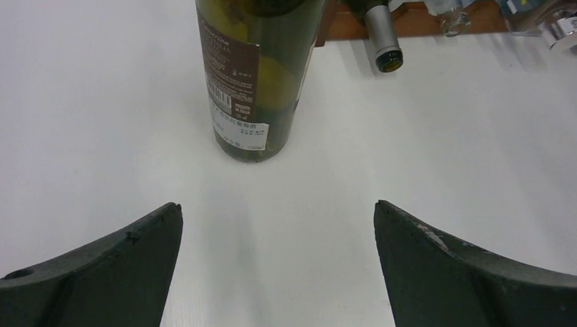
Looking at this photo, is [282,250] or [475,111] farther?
[475,111]

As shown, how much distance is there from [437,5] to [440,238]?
38.5 cm

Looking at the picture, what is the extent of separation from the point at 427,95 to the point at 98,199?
1.175 ft

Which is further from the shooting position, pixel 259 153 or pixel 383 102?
pixel 383 102

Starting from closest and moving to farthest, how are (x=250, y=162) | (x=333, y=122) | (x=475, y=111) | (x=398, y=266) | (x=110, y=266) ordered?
(x=110, y=266)
(x=398, y=266)
(x=250, y=162)
(x=333, y=122)
(x=475, y=111)

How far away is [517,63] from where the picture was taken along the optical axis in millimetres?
424

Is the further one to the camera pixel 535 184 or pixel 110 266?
pixel 535 184

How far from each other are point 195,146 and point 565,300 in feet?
0.986

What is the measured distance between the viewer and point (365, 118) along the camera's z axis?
0.357 m

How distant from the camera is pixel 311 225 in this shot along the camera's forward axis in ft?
0.987

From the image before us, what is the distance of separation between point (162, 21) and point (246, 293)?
31.0 centimetres

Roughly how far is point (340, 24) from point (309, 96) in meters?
0.094

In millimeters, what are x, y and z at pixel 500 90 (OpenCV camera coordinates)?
(255, -88, 401)

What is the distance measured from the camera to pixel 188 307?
0.259 m

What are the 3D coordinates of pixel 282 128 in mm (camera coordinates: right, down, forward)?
(-6, -28, 271)

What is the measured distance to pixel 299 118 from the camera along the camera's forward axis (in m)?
0.347

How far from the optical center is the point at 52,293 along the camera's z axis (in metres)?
0.063

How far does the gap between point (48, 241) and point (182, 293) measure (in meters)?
0.120

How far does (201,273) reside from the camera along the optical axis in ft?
0.890

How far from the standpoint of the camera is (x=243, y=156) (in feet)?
0.977

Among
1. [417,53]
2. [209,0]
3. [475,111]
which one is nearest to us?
[209,0]

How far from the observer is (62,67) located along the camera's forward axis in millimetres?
333

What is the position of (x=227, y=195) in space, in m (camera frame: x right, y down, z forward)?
(-0.057, 0.029, 0.302)
